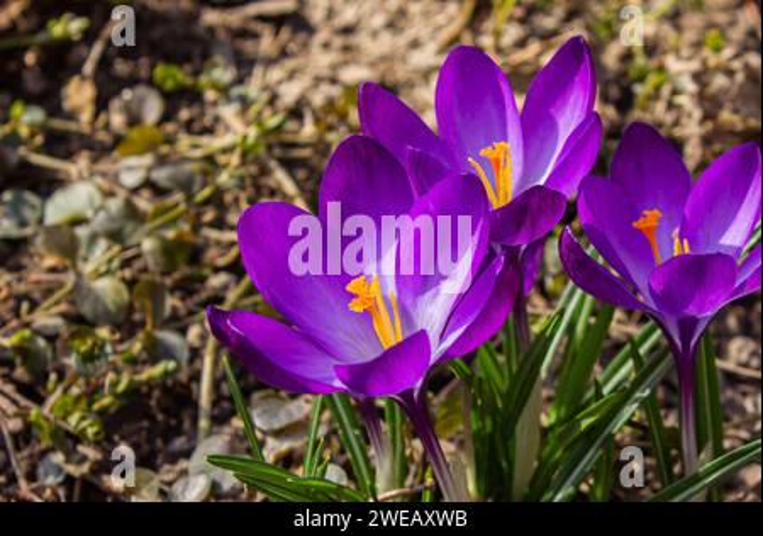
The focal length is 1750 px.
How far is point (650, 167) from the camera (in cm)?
35.6
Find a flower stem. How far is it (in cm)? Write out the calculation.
Position in the image: (528, 413)
Edge pixels: (523, 292), (524, 492)
Apparent size = √((524 − 523)² + (492 − 292)²) = 200 px
Physical size ≈ 4.2 cm
Distance from the camera = focal length × physical size / apparent size = 1750 × 4.2 / 200 = 36.8 cm
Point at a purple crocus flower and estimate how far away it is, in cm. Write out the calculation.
Position in the image: (373, 299)
Edge pixels: (221, 340), (485, 248)
Apparent size = √((485 − 221)² + (340 − 248)²) = 280 px
Physical size ≈ 5.3 cm
Distance from the camera = focal length × physical size / apparent size = 1750 × 5.3 / 280 = 33.1 cm
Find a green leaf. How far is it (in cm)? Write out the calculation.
Position in the image: (709, 406)
Edge pixels: (706, 335), (716, 501)
Apparent size = √((716 − 706)² + (501 − 335)²) = 166 px
Physical size ≈ 3.6 cm
Distance from the camera = focal length × physical size / apparent size = 1750 × 3.6 / 166 = 38.0 cm
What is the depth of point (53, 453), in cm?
41.9
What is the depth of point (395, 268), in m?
0.337
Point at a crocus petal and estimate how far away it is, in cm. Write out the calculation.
Position in the image: (441, 251)
Edge pixels: (416, 329), (467, 177)
Apparent size = √((467 − 416)² + (329 − 177)²) = 160 px
Physical size ≈ 3.0 cm
Distance from the camera = focal length × physical size / apparent size = 1750 × 3.0 / 160 = 32.8 cm
